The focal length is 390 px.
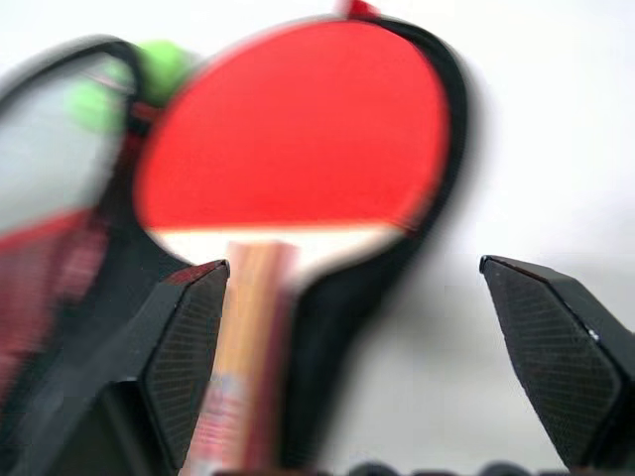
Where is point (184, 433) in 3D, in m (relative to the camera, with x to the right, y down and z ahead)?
(-0.024, 0.036, 0.072)

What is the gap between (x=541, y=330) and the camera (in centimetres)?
7.8

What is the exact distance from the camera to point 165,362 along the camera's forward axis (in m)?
0.064

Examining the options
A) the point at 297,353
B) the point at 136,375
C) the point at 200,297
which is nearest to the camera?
the point at 136,375

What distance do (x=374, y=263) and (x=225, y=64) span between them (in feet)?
0.521

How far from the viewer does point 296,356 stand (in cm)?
13.9

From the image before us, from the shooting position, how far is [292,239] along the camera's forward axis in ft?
0.515

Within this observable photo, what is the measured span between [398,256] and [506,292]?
5.5 centimetres

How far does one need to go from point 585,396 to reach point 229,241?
13.3 cm

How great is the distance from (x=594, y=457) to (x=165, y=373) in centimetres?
7.2

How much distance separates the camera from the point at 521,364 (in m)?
0.086

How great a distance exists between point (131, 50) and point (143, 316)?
236 millimetres

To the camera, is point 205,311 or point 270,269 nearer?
point 205,311

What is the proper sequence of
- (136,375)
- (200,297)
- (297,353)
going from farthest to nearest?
(297,353), (200,297), (136,375)

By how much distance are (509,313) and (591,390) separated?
1.14 inches

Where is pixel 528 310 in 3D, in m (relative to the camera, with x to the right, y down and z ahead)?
(0.046, 0.016, 0.083)

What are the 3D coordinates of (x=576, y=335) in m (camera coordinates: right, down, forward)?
(0.046, 0.017, 0.067)

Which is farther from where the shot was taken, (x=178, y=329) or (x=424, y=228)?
(x=424, y=228)

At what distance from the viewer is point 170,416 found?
66 millimetres

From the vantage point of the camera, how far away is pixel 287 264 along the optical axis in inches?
5.96

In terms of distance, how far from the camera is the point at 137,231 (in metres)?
0.194

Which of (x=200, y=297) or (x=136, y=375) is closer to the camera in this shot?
(x=136, y=375)

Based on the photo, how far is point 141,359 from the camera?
6.0cm
